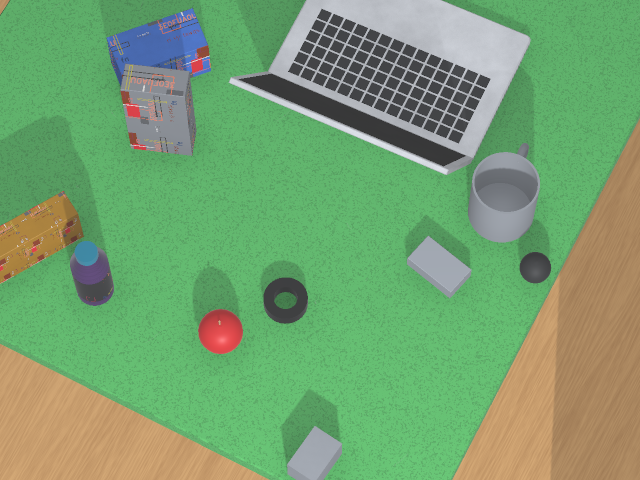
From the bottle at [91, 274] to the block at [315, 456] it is 1.2 feet.
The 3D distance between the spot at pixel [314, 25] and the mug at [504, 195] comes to 1.2 feet.
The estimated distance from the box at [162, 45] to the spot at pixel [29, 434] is 3.0 feet.
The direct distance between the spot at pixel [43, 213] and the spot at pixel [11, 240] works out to 0.2 feet.
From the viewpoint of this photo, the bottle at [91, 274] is 9.7 feet away.
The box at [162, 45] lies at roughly 10.2 feet from the camera.
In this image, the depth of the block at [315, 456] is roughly 9.6 feet.
